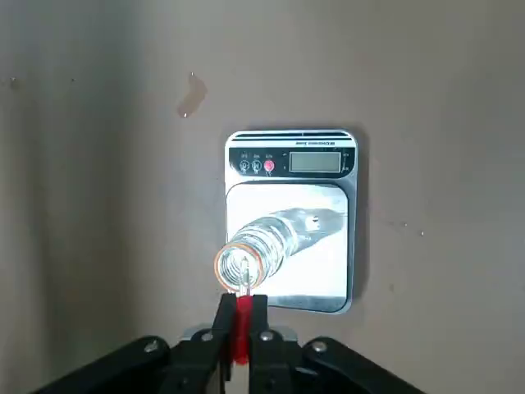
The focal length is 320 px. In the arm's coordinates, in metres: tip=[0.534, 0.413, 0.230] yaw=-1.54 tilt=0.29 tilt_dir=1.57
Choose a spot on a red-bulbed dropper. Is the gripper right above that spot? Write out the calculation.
Red-bulbed dropper: at (242, 324)
Where the gripper would land: (307, 230)
Offset right in the picture ≈ 0.006 m, ignoring height (the point only appears left of the landing spot because of the viewpoint)
Offset up in the picture ≈ 0.005 m, ignoring height (the point only appears below the landing spot because of the viewpoint)
Picture right, in the arm's axes = (cos(yaw), sin(yaw)) = (cos(-1.54), sin(-1.54)) = (0.031, -1.000)
Picture up, in the arm's axes = (-sin(yaw), cos(yaw)) = (1.000, 0.031)
Move = offset right × picture right + offset up × picture up = 0.006 × (0.031, -1.000) + 0.005 × (1.000, 0.031) = (0.005, -0.006) m
Goal = tip + move = (0.534, 0.413) + (0.005, -0.006) = (0.539, 0.407) m
Length of the move = √(0.005² + (-0.006)²) = 0.008 m
Lined up (within 0.02 m)? 0.008 < 0.02, so yes
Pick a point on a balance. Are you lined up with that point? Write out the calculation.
Balance: at (316, 161)
Where the gripper would land: (307, 230)
Offset right in the picture ≈ 0.007 m
Offset up in the picture ≈ 0.074 m
Picture right, in the arm's axes = (cos(yaw), sin(yaw)) = (cos(-1.54), sin(-1.54)) = (0.031, -1.000)
Picture up, in the arm's axes = (-sin(yaw), cos(yaw)) = (1.000, 0.031)
Move = offset right × picture right + offset up × picture up = 0.007 × (0.031, -1.000) + 0.074 × (1.000, 0.031) = (0.074, -0.005) m
Goal = tip + move = (0.534, 0.413) + (0.074, -0.005) = (0.608, 0.408) m
Length of the move = √(0.074² + (-0.005)²) = 0.074 m
Lined up (within 0.02 m)? 0.074 ≥ 0.02, so no
